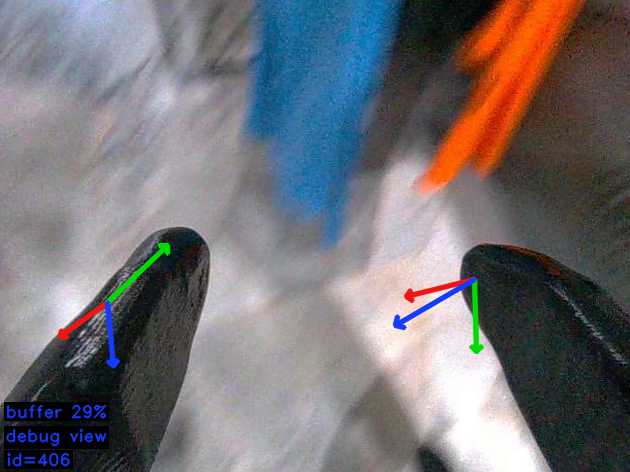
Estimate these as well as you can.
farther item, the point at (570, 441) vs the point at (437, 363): The point at (437, 363).
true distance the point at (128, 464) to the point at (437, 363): 79.2 centimeters.
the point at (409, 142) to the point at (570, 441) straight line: 96.5 centimeters.
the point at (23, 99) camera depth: 90.2 centimeters.
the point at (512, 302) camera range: 8.4 centimeters.
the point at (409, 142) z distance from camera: 98.2 centimeters.
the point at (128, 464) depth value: 6.6 centimeters.
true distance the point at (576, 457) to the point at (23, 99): 112.1 centimeters.
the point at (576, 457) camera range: 6.7 centimeters.
